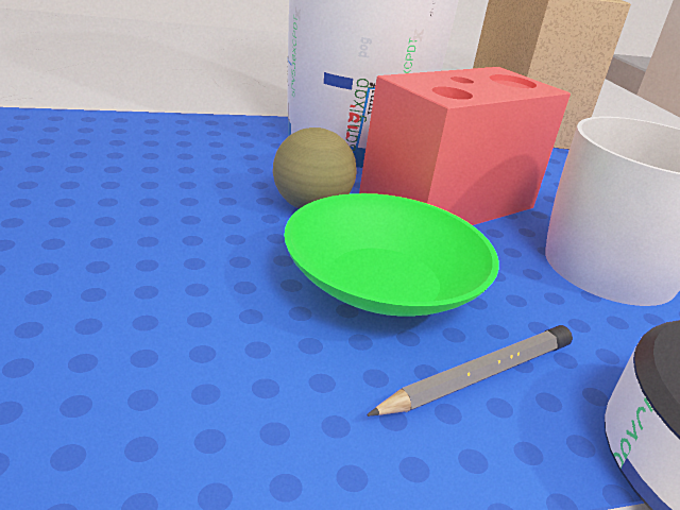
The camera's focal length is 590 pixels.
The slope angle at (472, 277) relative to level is 44°.
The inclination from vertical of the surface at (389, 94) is 0°.
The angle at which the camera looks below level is 31°.
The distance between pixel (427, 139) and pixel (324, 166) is 5.0 cm.
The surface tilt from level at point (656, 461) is 90°.
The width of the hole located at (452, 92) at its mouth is 2.0 cm.
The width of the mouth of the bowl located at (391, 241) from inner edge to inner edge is 8.3 cm.
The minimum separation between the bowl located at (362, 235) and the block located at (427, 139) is 0.6 cm.
